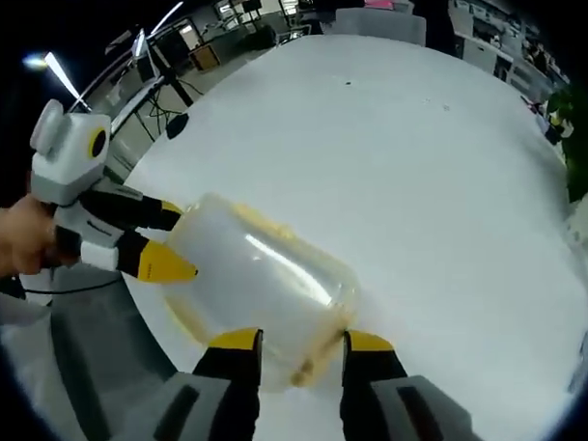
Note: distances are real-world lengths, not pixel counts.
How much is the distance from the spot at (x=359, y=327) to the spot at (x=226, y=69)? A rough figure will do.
The straight-line distance between the spot at (x=359, y=327) and the spot at (x=226, y=69) is 433 centimetres.
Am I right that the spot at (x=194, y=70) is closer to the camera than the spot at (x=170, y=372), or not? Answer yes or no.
No
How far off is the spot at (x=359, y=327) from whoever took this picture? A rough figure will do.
Relative to the camera, the spot at (x=359, y=327) sits at a depth of 17 centimetres.
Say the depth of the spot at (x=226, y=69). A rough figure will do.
Seen from the camera, the spot at (x=226, y=69) lies at a depth of 296 centimetres.
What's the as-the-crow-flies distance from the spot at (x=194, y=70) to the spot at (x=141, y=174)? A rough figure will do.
The spot at (x=194, y=70) and the spot at (x=141, y=174) sit about 534 centimetres from each other.
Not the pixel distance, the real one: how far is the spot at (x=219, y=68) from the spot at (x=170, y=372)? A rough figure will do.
A string stretched from the spot at (x=219, y=68) to the spot at (x=170, y=372) would measure 473 centimetres.
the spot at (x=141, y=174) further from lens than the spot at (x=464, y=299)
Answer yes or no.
Yes
